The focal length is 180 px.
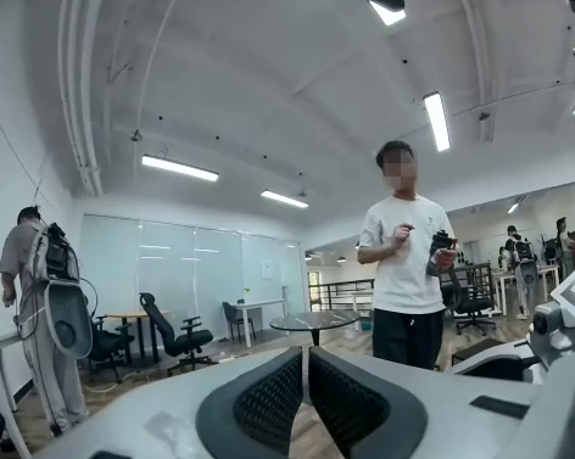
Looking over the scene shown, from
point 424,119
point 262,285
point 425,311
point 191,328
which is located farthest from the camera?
point 262,285

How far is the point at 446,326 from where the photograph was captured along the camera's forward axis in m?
2.191

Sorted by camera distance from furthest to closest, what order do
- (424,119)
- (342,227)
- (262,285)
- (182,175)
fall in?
(342,227) > (262,285) > (182,175) > (424,119)

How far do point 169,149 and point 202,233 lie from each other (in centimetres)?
174.5

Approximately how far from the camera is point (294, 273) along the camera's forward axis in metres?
5.131

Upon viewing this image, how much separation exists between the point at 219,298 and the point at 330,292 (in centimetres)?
305.7

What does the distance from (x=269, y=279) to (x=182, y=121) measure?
3.794 meters

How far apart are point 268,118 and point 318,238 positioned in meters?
3.457

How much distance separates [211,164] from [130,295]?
9.245 ft

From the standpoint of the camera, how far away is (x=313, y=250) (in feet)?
18.135

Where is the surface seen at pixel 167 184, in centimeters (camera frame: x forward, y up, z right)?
(351.3, 98.9, -247.3)

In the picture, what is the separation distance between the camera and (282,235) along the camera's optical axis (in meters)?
5.238

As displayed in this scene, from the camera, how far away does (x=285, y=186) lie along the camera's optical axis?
15.315ft

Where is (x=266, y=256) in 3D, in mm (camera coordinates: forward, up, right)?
(4669, -680, -550)

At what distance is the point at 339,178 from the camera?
4759 millimetres

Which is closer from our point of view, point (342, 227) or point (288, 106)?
point (288, 106)

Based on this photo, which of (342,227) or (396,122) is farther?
(342,227)

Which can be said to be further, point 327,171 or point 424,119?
point 327,171

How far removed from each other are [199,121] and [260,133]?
42.20 inches

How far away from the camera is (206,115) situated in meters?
2.747

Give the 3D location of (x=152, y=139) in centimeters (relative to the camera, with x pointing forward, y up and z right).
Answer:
(265.8, 156.6, -223.7)

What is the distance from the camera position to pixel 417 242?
2.437 ft

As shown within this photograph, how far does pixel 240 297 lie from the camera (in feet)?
12.486
